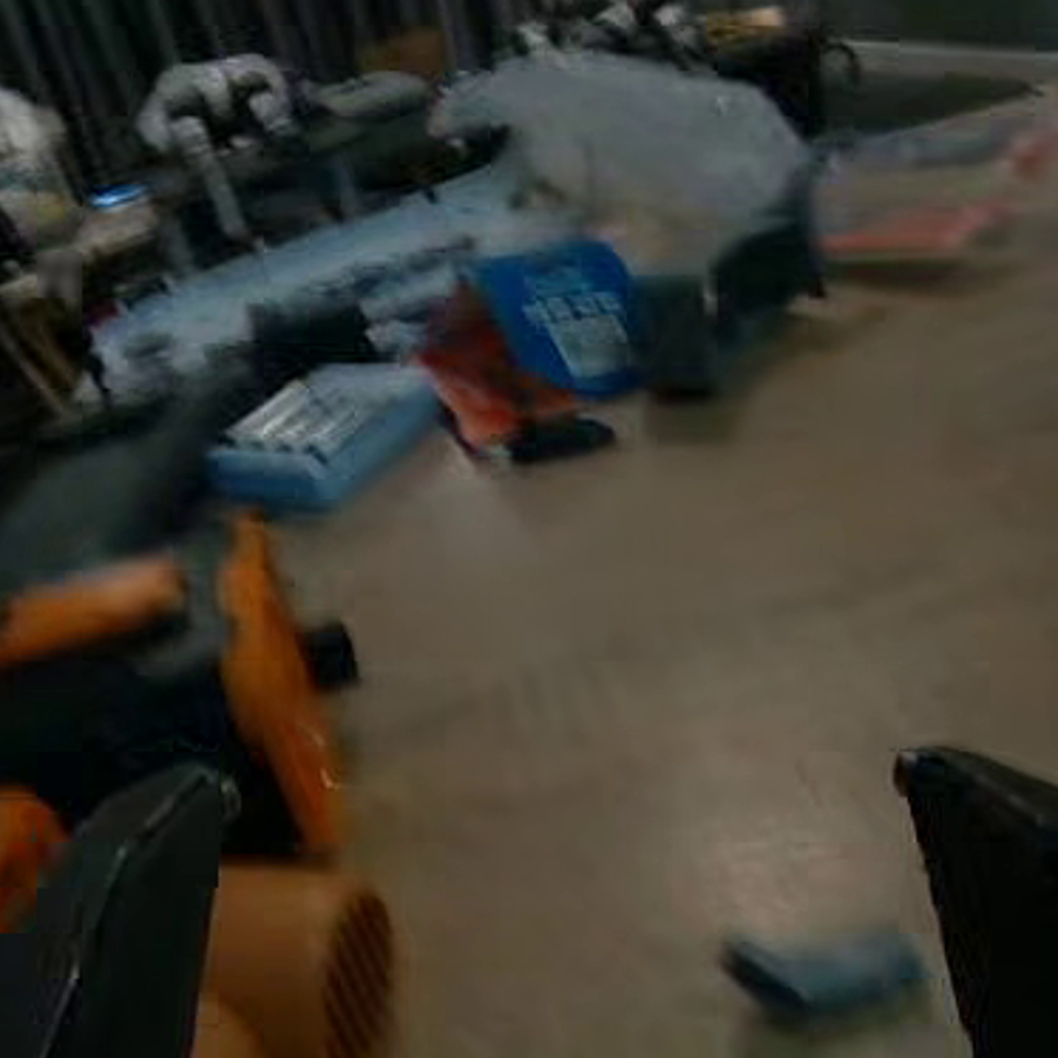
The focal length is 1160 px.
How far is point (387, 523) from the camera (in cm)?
42.7
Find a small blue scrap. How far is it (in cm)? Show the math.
Pixel: (821, 971)
Edges: (733, 981), (929, 974)
Size in pixels = √((929 - 733)² + (981 - 974)²) = 196 px
Actual size ≈ 3.6 cm
Distance from the camera = focal length × actual size / size in pixels = 1160 × 3.6 / 196 = 21.3 cm
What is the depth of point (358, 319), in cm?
52.7
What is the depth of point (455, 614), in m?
0.361
